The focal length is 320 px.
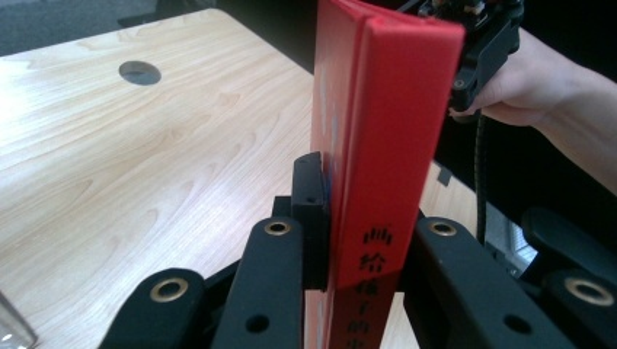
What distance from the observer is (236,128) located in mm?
419

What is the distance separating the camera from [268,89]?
49.9 centimetres

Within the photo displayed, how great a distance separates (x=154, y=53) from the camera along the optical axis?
44.7 cm

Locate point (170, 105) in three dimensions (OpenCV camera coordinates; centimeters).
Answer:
(-17.4, -8.8, 39.8)

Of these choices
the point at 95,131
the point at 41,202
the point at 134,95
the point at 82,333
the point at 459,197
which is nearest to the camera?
the point at 82,333

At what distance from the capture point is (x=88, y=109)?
34.6cm

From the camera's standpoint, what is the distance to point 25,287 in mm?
232

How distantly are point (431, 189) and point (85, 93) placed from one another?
49.5 centimetres

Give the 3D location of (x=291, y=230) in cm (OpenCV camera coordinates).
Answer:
(-0.4, 1.3, 7.5)

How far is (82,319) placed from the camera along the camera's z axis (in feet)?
0.765

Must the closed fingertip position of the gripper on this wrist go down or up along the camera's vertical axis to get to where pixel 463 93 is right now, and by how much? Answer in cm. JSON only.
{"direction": "up", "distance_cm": 4.8}

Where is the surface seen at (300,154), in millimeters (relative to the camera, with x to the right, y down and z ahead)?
(-11, -27, 438)

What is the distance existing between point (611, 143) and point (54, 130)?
519mm

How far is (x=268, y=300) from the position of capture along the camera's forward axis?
0.054m

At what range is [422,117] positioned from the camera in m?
0.054

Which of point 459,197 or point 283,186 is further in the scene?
point 459,197

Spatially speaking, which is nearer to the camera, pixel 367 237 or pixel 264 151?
pixel 367 237

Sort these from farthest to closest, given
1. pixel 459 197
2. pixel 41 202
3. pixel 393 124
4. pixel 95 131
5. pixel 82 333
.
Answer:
pixel 459 197
pixel 95 131
pixel 41 202
pixel 82 333
pixel 393 124

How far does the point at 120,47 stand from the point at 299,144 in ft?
0.909

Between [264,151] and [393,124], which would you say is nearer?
[393,124]

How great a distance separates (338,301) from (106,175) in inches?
12.29

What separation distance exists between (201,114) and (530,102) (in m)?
0.355

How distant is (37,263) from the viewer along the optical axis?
0.243 meters

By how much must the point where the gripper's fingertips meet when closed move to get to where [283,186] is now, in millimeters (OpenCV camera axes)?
(-41, 13, 279)

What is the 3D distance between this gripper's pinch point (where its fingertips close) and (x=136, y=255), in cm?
23.9

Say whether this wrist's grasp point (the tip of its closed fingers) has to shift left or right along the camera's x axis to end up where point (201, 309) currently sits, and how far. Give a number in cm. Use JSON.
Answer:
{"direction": "left", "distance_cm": 3.0}

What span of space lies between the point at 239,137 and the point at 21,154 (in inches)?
8.49
